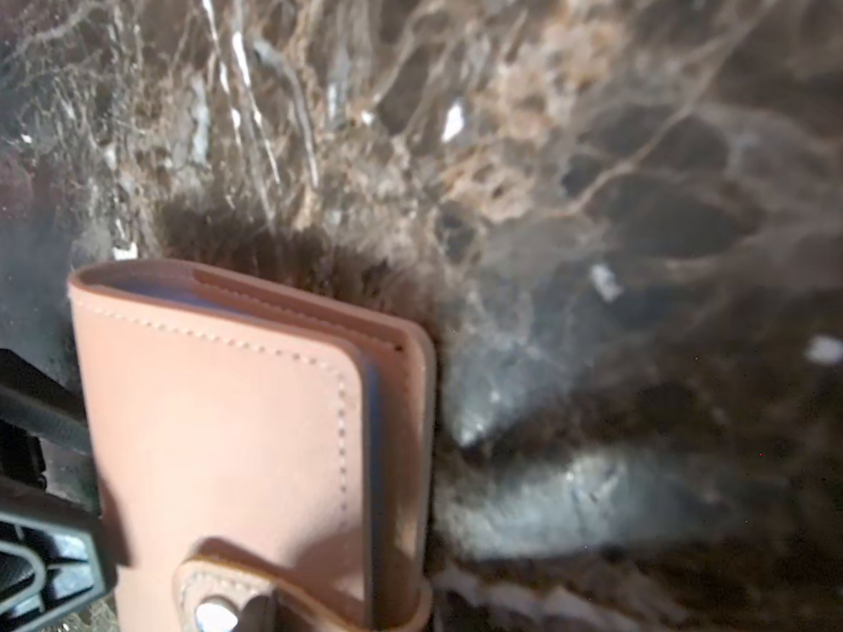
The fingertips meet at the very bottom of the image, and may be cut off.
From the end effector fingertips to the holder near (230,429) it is 36 millimetres.
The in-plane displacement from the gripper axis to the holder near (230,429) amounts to 20 millimetres to the left and 28 millimetres up.
